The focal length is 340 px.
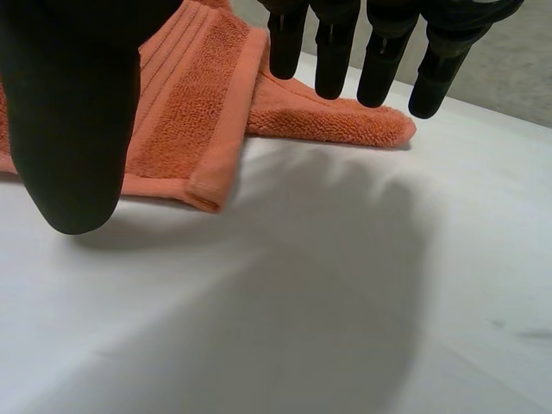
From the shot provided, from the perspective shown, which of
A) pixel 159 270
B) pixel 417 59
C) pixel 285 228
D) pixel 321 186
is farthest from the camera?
pixel 417 59

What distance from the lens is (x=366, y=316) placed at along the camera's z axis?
0.102m

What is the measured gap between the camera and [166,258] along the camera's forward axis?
4.34 inches

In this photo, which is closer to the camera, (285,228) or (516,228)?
(285,228)

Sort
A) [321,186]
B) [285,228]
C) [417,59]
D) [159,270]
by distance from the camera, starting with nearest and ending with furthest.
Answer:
1. [159,270]
2. [285,228]
3. [321,186]
4. [417,59]

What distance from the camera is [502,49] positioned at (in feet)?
1.619

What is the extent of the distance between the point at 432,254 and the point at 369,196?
42 mm

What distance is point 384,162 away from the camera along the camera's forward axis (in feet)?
0.680

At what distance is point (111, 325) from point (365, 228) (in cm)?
10.0

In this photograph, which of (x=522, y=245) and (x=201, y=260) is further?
(x=522, y=245)

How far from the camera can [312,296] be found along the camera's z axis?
10.6cm

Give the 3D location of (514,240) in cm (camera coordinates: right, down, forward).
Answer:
(11.3, 1.7, 15.8)

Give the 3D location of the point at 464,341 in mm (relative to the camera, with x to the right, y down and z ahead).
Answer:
(57, 41, 100)

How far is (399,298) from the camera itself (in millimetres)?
110

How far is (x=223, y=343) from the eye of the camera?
87mm

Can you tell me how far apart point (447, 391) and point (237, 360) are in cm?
5.4

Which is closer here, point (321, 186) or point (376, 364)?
point (376, 364)

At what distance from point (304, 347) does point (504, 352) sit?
6.1 centimetres

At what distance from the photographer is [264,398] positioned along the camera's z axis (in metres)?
0.078

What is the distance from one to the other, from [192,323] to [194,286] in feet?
0.044

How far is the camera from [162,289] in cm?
9.9

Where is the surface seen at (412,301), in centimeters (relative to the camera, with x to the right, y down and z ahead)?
(4.5, 3.2, 11.0)

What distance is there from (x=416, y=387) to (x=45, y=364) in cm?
8.9
